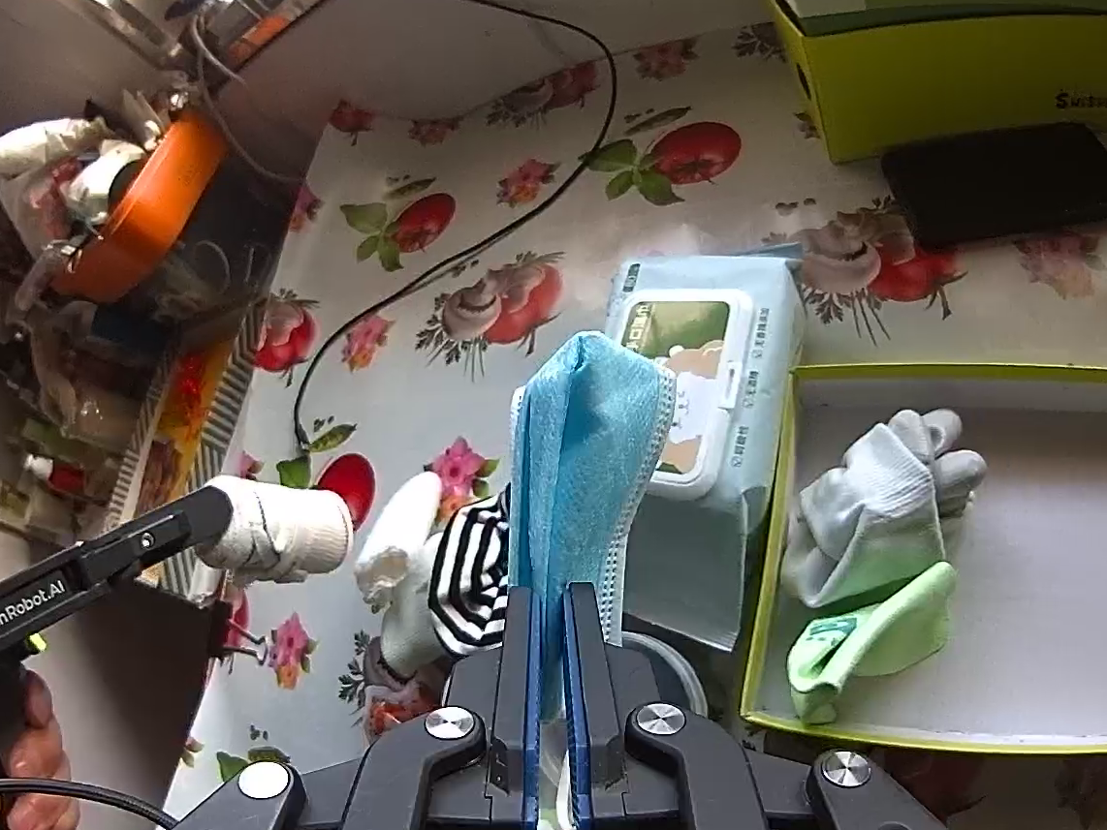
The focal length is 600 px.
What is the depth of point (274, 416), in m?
0.488
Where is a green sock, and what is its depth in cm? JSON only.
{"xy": [869, 639], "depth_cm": 16.5}
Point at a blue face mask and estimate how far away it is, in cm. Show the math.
Pixel: (593, 416)
Endpoints: (512, 481), (635, 512)
Apparent span = sqrt((635 - 512)**2 + (512 - 481)**2) = 127 px
Real span ~ 2.7 cm
Distance from the camera = focal length * real span / apparent span = 600 * 2.7 / 127 = 12.8 cm
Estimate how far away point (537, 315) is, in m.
0.385
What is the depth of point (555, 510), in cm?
12.1
